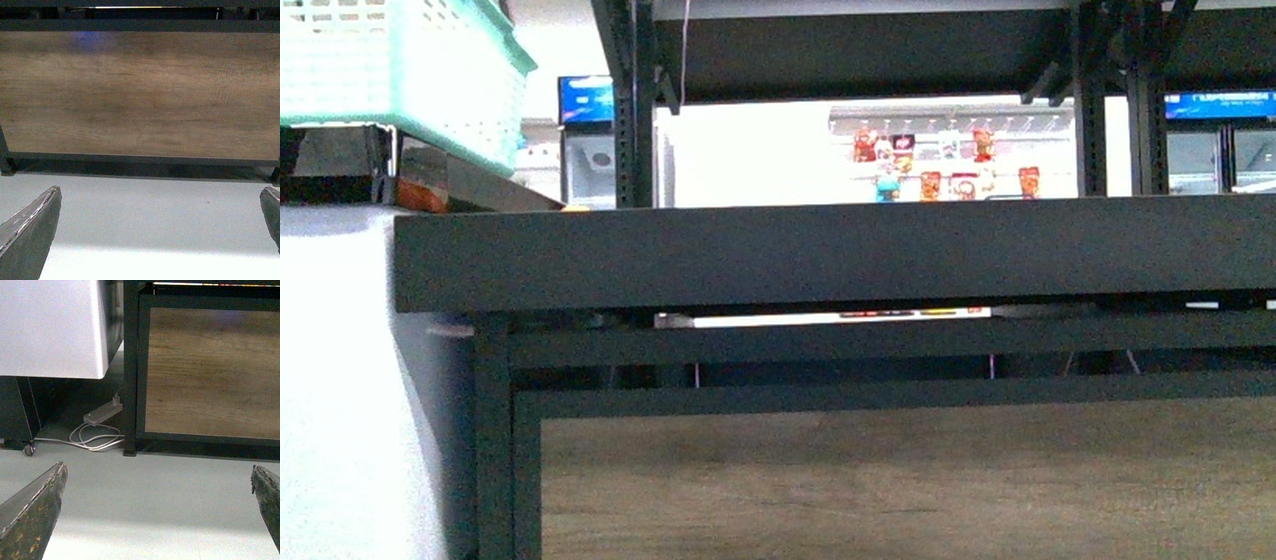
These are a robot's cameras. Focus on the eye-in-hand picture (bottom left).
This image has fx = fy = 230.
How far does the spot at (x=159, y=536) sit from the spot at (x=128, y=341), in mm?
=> 561
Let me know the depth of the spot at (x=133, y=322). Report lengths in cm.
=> 62.3
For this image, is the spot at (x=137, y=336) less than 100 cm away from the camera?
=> yes
